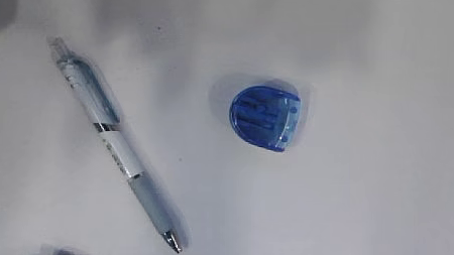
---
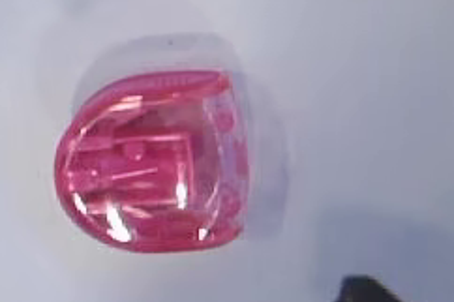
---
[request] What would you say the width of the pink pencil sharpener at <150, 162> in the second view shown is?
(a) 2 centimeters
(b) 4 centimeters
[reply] b
